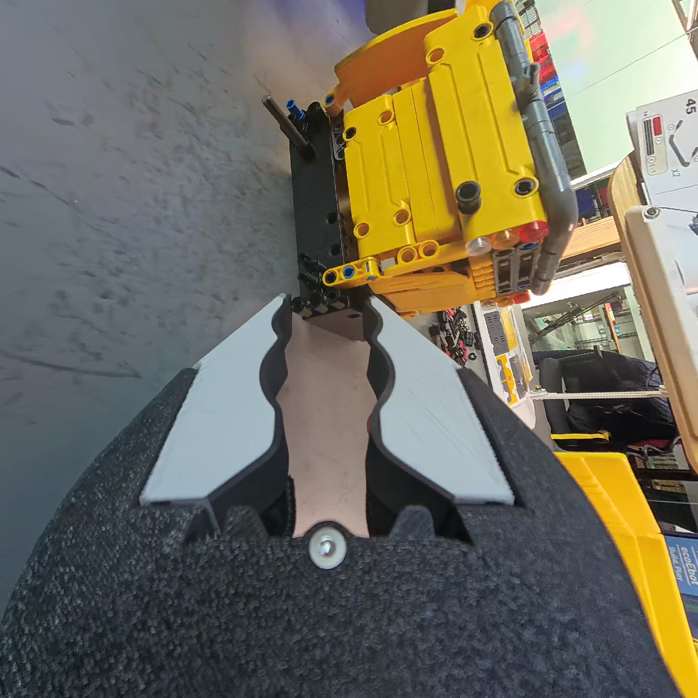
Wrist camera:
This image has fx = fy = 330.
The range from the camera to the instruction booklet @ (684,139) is 31.6 centimeters.
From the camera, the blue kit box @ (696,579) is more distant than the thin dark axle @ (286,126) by 28.2 centimeters.
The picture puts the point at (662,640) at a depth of 38.7 centimeters.
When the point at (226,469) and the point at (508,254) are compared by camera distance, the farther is the point at (508,254).
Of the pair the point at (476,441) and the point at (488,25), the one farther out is the point at (488,25).
